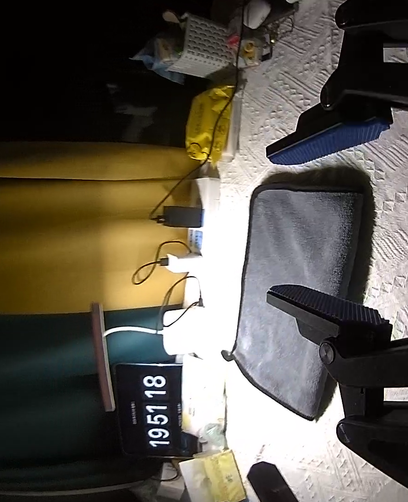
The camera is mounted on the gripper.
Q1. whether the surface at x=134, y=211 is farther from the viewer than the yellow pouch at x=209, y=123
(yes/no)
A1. yes

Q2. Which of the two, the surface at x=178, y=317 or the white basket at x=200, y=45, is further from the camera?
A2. the surface at x=178, y=317

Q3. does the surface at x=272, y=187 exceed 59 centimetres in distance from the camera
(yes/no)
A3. no

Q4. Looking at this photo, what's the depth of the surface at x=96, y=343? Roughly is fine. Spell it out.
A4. thirty-five centimetres

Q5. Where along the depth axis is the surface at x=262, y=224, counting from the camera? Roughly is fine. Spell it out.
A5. forty-one centimetres

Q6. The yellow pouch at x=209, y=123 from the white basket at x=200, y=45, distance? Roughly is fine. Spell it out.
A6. fifteen centimetres

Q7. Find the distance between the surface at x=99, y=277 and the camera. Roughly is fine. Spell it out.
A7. fifty-one centimetres

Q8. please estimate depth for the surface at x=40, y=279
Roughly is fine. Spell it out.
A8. forty-five centimetres

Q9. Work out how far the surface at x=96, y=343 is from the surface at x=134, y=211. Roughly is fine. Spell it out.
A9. twenty-seven centimetres

